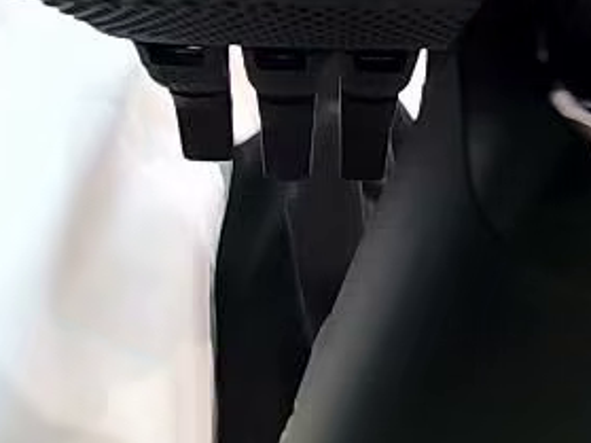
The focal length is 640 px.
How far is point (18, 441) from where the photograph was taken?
0.16 m

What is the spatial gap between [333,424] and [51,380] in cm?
10.8

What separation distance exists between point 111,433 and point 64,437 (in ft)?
0.05

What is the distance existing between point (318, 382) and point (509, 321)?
32 millimetres

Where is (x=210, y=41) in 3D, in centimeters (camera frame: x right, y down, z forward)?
(-1.1, -2.5, 8.7)

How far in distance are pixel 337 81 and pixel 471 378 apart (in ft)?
0.27

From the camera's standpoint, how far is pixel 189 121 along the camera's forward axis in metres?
0.15

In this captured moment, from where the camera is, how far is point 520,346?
6.7cm

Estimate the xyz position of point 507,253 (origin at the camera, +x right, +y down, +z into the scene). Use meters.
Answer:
(0.021, 0.003, 0.064)

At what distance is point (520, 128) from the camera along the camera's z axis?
6.1cm

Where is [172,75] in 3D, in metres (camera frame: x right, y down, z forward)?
(-0.024, -0.029, 0.127)

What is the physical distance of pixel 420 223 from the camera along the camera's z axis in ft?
0.23

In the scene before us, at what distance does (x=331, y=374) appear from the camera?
86mm

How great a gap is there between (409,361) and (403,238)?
1.4 cm

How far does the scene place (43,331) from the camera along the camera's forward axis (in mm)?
170

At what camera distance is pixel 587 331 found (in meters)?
0.06

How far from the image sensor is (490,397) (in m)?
0.07
